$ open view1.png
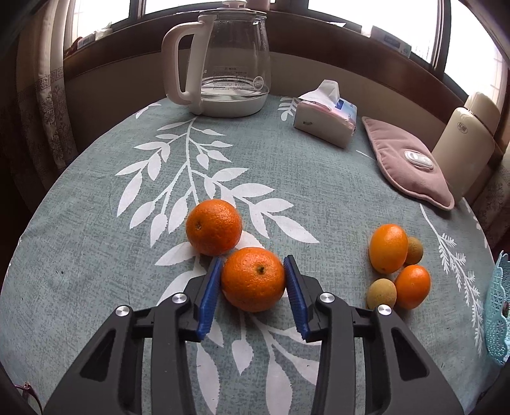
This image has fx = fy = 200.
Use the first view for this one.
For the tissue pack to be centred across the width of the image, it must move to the left.
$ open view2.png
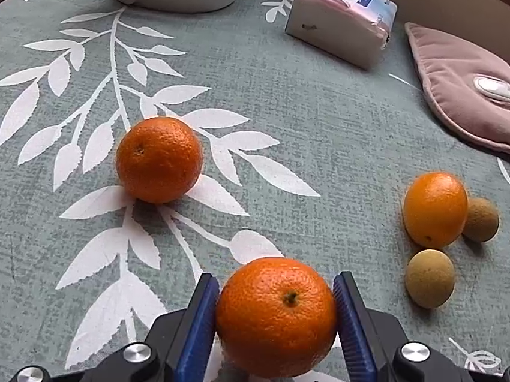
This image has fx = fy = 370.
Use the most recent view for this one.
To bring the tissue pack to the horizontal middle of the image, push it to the left.
